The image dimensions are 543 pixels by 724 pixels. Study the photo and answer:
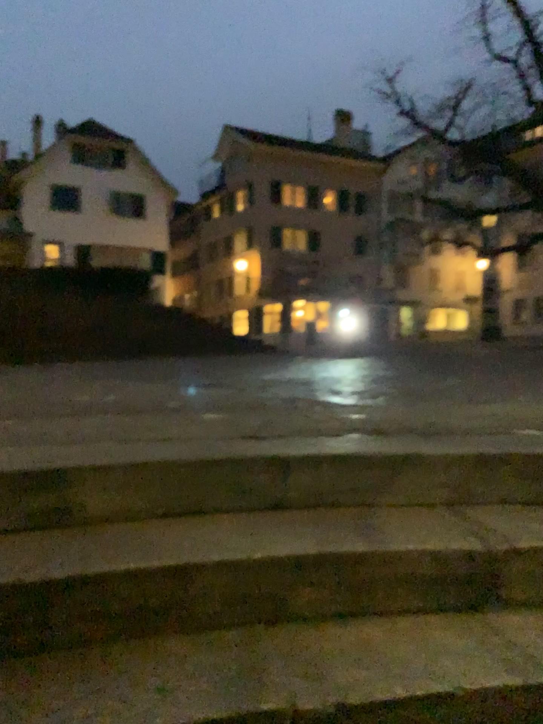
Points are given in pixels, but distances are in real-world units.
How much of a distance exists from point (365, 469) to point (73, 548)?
2.81ft

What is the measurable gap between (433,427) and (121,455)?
113 centimetres

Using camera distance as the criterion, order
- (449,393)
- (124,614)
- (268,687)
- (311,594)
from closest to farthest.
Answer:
(268,687)
(124,614)
(311,594)
(449,393)

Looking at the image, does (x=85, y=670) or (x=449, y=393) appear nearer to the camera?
(x=85, y=670)

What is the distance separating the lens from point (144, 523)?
155 centimetres

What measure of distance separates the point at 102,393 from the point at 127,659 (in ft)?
8.61

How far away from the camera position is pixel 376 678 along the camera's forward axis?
1.17 meters

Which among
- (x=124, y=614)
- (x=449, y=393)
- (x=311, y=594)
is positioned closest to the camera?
(x=124, y=614)

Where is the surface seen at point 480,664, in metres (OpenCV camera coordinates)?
(0.43, 0.63, 1.24)

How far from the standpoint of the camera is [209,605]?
135 cm

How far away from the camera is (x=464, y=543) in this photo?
4.93 ft

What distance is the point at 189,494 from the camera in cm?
167

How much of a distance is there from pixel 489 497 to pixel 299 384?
2371mm

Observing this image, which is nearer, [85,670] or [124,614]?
[85,670]

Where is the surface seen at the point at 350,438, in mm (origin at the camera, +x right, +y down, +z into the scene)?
(248, 260, 1884)

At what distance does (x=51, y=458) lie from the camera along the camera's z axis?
1.64m

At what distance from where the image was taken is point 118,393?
12.2ft

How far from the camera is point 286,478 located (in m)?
1.77

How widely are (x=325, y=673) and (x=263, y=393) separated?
8.34ft

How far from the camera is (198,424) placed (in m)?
2.27

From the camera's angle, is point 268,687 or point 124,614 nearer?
point 268,687

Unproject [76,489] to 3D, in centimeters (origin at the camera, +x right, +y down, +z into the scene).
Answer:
(-50, 35, 158)

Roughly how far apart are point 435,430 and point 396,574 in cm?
83
